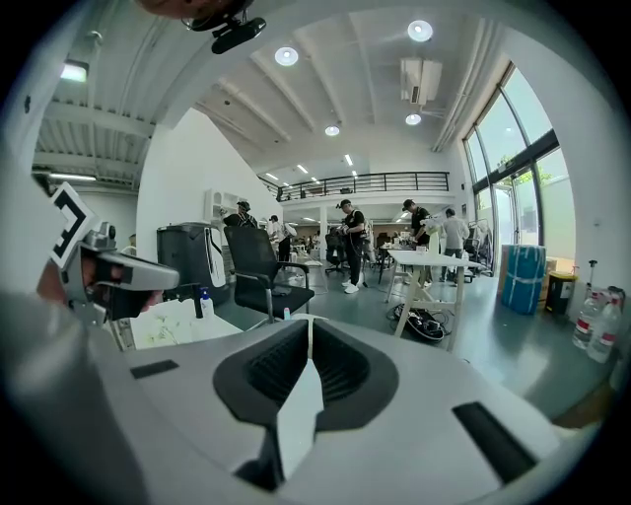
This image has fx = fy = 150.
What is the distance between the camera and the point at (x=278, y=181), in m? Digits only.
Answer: 7.315
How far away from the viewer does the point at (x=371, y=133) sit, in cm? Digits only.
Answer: 481.1
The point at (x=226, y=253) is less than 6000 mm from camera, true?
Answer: Yes.
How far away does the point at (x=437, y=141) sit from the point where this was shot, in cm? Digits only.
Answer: 360.1
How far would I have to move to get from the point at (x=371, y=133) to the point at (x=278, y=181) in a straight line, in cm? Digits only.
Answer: 495.0
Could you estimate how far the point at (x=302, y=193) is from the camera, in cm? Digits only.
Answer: 655.1
